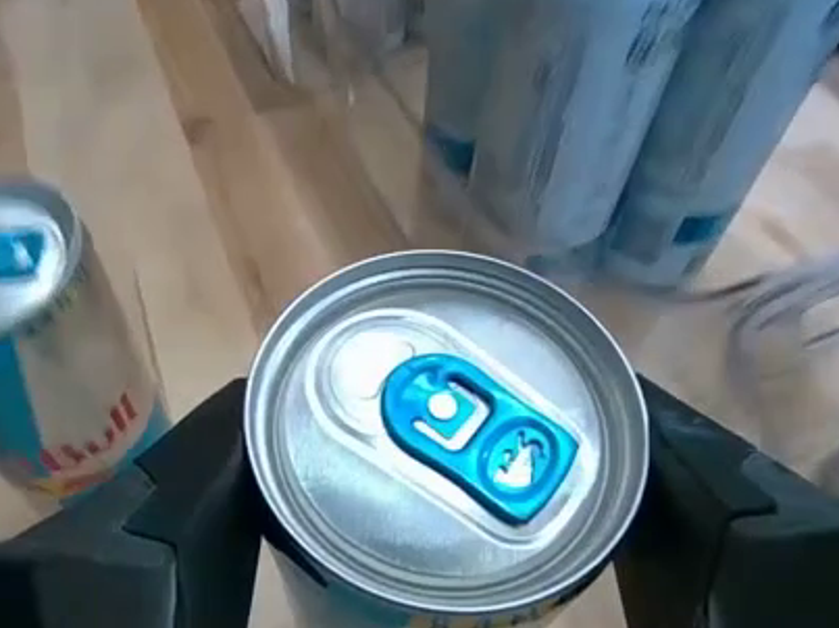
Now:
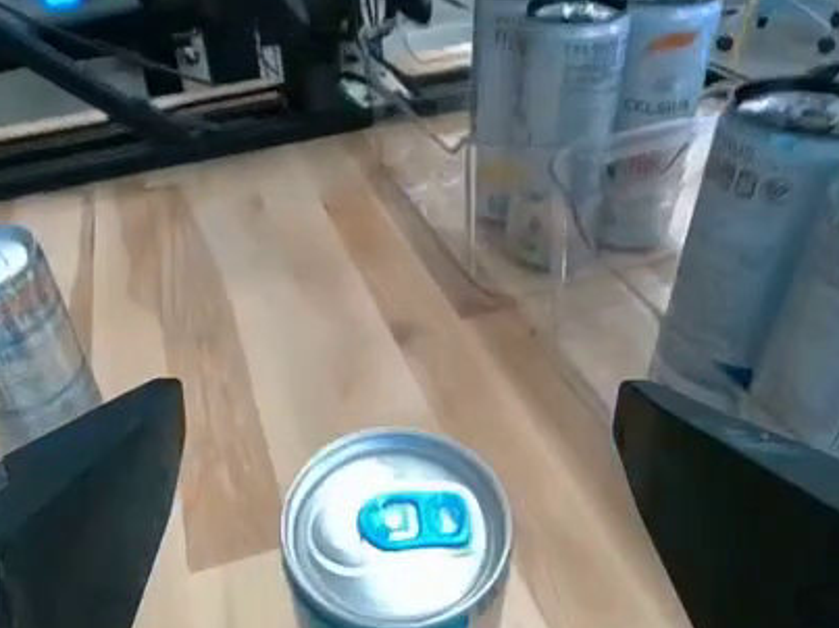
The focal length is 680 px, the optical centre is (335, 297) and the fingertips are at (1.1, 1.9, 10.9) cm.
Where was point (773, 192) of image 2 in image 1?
out of view
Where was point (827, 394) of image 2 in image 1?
[513, 156]
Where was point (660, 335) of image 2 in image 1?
[420, 133]
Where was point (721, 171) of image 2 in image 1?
out of view
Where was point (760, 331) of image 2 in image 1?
[476, 106]
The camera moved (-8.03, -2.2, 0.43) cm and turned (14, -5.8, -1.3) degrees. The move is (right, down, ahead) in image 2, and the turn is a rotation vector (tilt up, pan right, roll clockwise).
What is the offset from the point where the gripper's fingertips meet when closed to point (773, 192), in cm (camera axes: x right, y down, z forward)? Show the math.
Match in image 1: out of view, so can't triangulate
Depth ≈ 24.2 cm
Right of the camera = (x - centre x) · depth / focal length = (773 - 335) · 24.2 / 680 = 15.6 cm
Down from the camera = (y - centre y) · depth / focal length = (192 - 297) · 24.2 / 680 = -3.7 cm
From the fingertips = (right, down, depth) - fingertips = (15.6, -3.7, 24.2) - (1.1, 1.9, 10.9) = (14.5, -5.6, 13.3) cm
Between the fingers? no
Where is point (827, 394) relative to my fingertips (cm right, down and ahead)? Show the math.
Match in image 1: (513, 156)
Lens distortion: small
Corrected for the turn = (513, 156) rotated by (-14, 5.8, 1.3) degrees = (586, 327)
Shift in x = 586 - 827 = -241 px
Pixels from centre = 586 - 335 = 251 px
Depth = (focal length · move right - pixels from centre · move ahead) / shift = (680 · (-8.03) - 251 · 0.43) / (-241) = (-5460.4 - 107.93) / (-241) = -5568.33 / (-241) = 23.1 cm
Right of the camera ≈ 16.9 cm
Down from the camera ≈ 3.3 cm
From the fingertips = (right, down, depth) - fingertips = (16.9, 3.3, 23.1) - (1.1, 1.9, 10.9) = (15.8, 1.4, 12.2) cm
Between the fingers? no
